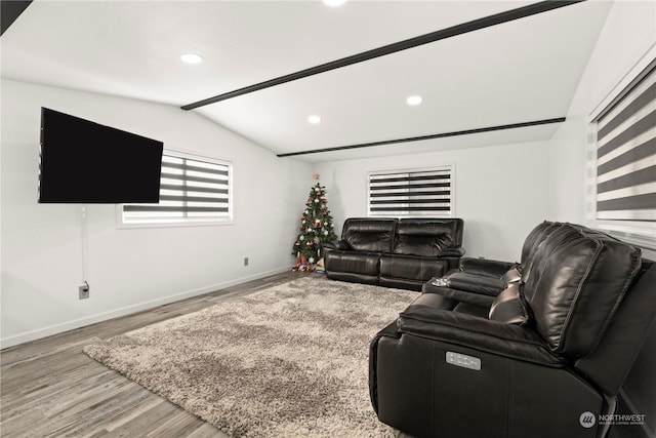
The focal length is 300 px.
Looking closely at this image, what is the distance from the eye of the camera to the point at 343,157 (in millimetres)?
6148

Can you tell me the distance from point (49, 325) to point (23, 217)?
1060 millimetres

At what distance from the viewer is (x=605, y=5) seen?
2006 millimetres

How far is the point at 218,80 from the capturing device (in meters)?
3.15

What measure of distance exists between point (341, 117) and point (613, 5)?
2765mm

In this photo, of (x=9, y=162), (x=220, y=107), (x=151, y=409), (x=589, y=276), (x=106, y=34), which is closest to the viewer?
(x=589, y=276)

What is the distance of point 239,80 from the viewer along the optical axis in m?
3.18

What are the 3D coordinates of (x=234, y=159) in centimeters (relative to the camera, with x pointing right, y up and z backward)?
(-151, 96, -486)

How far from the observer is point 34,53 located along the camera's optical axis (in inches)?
92.6

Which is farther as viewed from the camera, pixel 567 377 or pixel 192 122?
pixel 192 122

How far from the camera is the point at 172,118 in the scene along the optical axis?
3.95 metres

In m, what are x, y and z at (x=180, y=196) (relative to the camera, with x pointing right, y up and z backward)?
(-2.06, 0.32, -4.21)

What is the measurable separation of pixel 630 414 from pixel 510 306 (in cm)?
89

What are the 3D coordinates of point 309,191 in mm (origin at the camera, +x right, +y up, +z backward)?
(-418, 610, -6633)

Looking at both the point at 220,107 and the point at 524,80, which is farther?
the point at 220,107

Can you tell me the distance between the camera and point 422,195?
18.3 feet

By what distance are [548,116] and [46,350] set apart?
228 inches

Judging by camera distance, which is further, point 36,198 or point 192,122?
point 192,122

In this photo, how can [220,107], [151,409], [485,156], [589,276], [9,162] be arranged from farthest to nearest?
[485,156] → [220,107] → [9,162] → [151,409] → [589,276]

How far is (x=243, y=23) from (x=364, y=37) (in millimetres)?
953

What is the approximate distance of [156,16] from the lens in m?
2.11

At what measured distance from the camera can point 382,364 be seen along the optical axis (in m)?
1.49

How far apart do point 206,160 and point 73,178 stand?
76.4 inches
